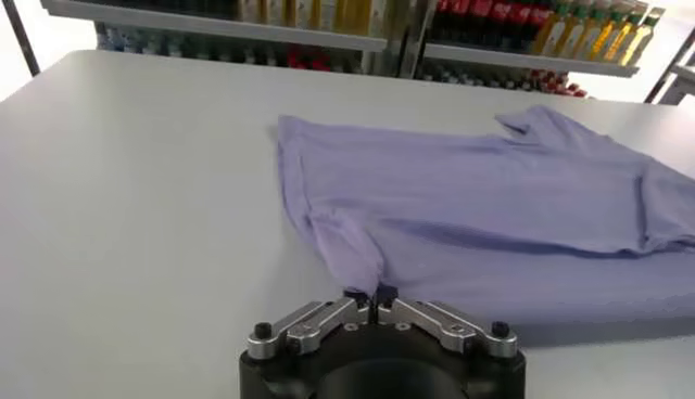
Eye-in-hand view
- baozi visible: nope
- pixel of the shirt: (489,205)
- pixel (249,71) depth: 54.3cm
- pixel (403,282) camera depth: 27.8cm
